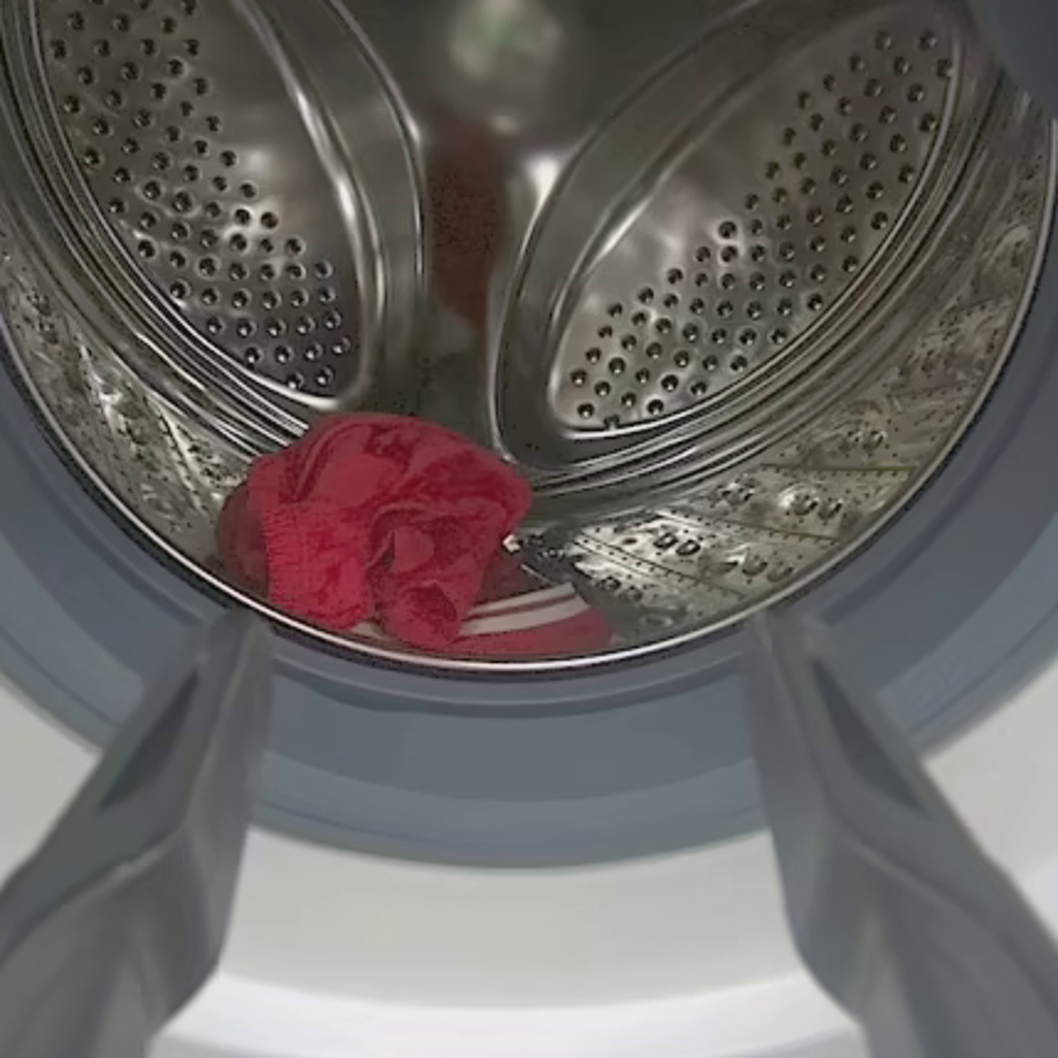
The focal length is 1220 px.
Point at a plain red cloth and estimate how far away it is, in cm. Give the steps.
Position in the image: (366, 519)
Endpoints: (247, 476), (492, 568)
Span in the image = sqrt((492 - 247)^2 + (568 - 476)^2) = 262 px
True span ≈ 11.3 cm
Distance from the camera = focal length * true span / span in the image = 1220 * 11.3 / 262 = 52.6 cm
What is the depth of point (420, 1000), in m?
0.411
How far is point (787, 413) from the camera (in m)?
0.696
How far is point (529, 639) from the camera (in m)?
0.521
